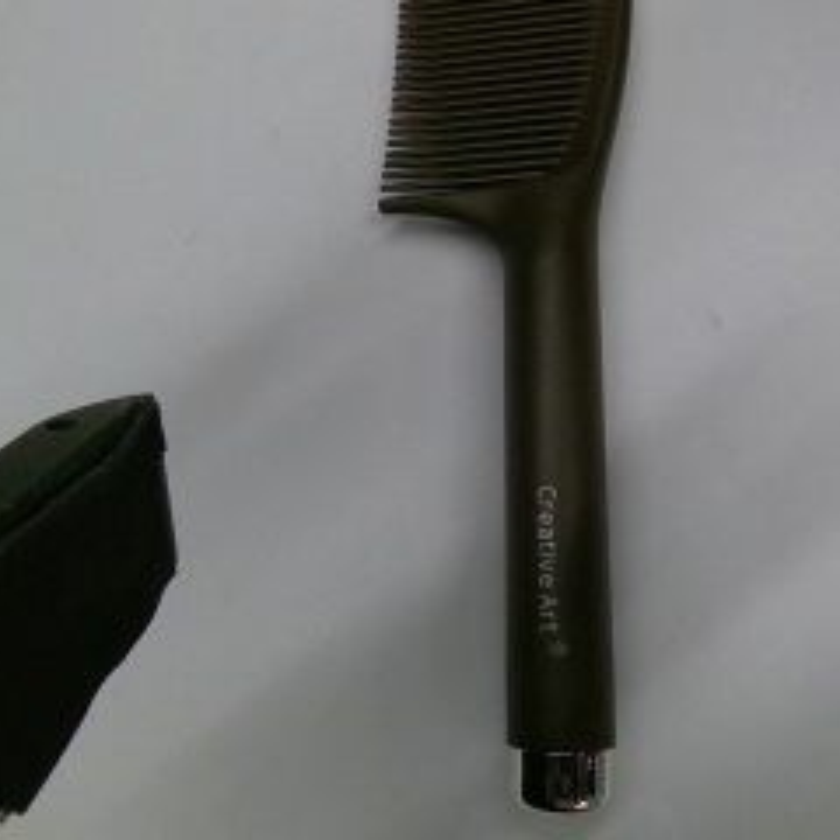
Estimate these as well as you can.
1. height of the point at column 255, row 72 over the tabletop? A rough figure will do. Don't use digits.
Zero inches
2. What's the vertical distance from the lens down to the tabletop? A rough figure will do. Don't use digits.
Six inches
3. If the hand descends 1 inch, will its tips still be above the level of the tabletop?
Yes
